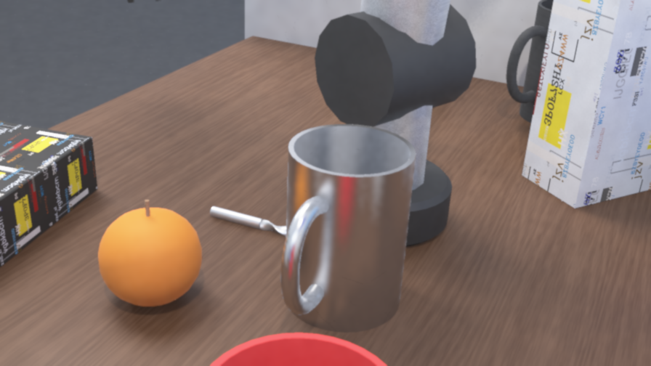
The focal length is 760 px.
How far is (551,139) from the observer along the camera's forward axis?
0.611 meters

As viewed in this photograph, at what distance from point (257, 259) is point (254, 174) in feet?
0.425

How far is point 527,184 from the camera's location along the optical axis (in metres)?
0.637

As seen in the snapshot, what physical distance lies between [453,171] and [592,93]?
13.7 cm

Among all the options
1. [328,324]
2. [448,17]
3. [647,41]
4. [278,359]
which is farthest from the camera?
[647,41]

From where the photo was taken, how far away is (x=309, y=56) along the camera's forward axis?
924mm

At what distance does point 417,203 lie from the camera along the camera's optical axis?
1.723 feet

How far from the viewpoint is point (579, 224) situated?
58.0cm

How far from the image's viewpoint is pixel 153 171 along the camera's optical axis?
627 millimetres

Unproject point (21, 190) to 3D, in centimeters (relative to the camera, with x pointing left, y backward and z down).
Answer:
(20.0, -50.1, 0.5)

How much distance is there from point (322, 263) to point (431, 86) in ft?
0.482

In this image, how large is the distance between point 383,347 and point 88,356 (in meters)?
0.166

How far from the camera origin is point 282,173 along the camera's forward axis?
63.6 centimetres

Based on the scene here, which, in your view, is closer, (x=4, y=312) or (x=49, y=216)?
(x=4, y=312)

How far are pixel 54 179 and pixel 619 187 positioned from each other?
437 millimetres

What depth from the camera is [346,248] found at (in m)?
0.424

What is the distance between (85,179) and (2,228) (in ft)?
0.313

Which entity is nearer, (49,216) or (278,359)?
(278,359)

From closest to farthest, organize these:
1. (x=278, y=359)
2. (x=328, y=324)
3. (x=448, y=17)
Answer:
(x=278, y=359), (x=328, y=324), (x=448, y=17)

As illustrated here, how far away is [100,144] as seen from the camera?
0.671 metres

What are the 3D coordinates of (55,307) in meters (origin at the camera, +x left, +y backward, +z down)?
(0.163, -0.459, 0.075)

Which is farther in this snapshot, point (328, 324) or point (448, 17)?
point (448, 17)

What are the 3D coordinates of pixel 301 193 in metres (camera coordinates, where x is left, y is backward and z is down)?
(0.013, -0.422, 0.006)
